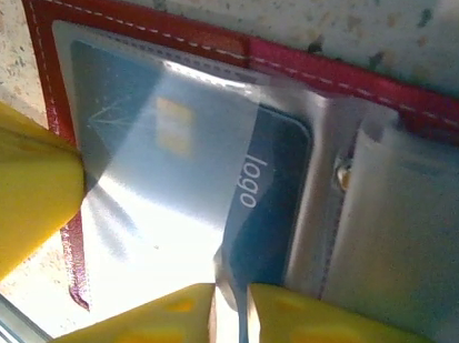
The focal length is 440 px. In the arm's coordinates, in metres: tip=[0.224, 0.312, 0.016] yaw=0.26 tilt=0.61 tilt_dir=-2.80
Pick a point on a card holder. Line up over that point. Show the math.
Card holder: at (447, 119)
Where the gripper would land: (238, 298)
Gap right in the image ≈ 0.031 m
Gap up in the image ≈ 0.050 m
Image right, in the arm's axes = (cos(yaw), sin(yaw)) = (cos(0.26), sin(0.26)) = (0.966, 0.257)
Image up, in the arm's axes = (-sin(yaw), cos(yaw)) = (-0.257, 0.966)
Move = gap right × image right + gap up × image up = 0.031 × (0.966, 0.257) + 0.050 × (-0.257, 0.966) = (0.017, 0.056) m
Target = tip + move = (0.224, 0.312) + (0.017, 0.056) = (0.241, 0.368) m
Length of the move = √(0.017² + 0.056²) = 0.059 m
Lined up to begin with (within 0.02 m)? 0.059 ≥ 0.02, so no
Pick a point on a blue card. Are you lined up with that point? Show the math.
Blue card: at (263, 194)
Where the gripper would land: (238, 298)
Gap right in the image ≈ 0.006 m
Gap up in the image ≈ 0.029 m
Image right, in the arm's axes = (cos(yaw), sin(yaw)) = (cos(0.26), sin(0.26)) = (0.966, 0.257)
Image up, in the arm's axes = (-sin(yaw), cos(yaw)) = (-0.257, 0.966)
Move = gap right × image right + gap up × image up = 0.006 × (0.966, 0.257) + 0.029 × (-0.257, 0.966) = (-0.002, 0.030) m
Target = tip + move = (0.224, 0.312) + (-0.002, 0.030) = (0.222, 0.342) m
Length of the move = √((-0.002)² + 0.030²) = 0.030 m
Lined up (within 0.02 m)? 0.030 ≥ 0.02, so no
